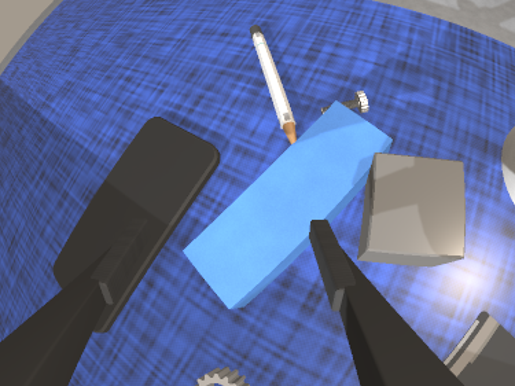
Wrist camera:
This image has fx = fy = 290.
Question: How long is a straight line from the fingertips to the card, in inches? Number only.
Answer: 6.5

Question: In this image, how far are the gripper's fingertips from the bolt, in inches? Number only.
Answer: 4.7

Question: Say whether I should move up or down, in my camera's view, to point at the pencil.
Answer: up

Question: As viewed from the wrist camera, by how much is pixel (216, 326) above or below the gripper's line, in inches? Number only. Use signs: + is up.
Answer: -3.0

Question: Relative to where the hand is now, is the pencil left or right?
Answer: right

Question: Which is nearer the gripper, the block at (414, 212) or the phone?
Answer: block

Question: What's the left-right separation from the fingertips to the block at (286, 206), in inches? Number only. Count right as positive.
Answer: 1.0

